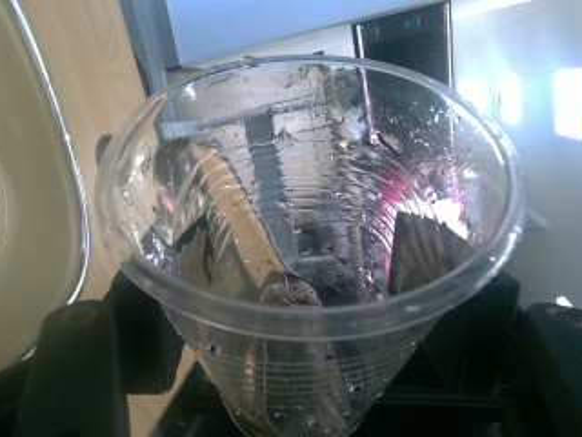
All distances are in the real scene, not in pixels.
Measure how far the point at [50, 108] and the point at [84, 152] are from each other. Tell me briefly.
About 20.2 centimetres, straight-line.

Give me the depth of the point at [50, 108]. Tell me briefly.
I'd say 13.5 centimetres.

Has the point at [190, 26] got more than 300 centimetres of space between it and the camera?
no

